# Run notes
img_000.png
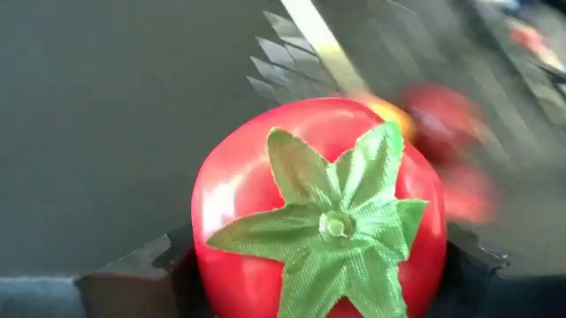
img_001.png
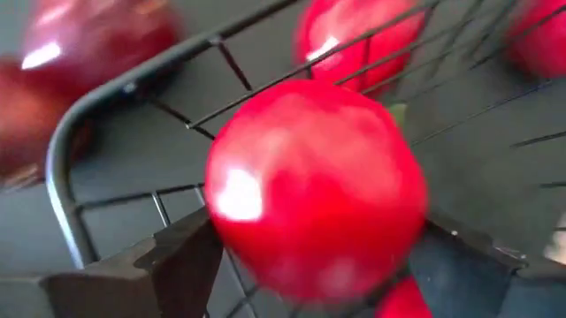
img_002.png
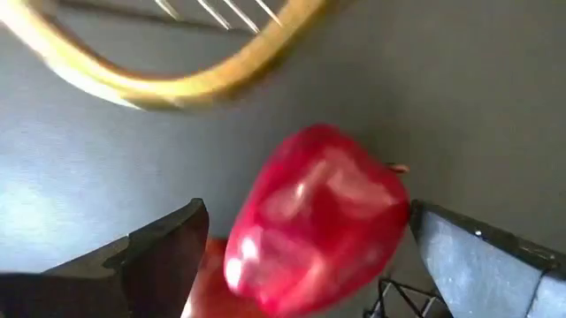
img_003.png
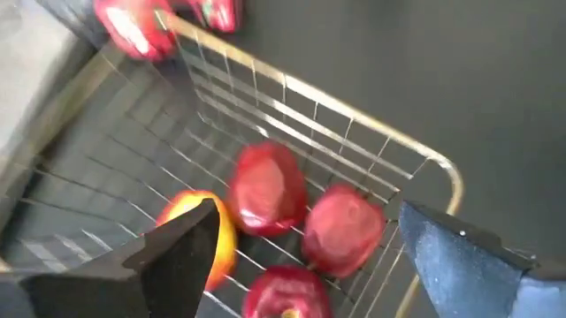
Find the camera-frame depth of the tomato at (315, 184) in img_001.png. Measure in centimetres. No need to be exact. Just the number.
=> 7
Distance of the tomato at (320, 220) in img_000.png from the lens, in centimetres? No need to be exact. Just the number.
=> 6
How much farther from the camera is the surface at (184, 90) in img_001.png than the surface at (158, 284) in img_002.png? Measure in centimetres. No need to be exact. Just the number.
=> 14
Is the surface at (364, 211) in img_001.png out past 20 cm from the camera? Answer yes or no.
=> no
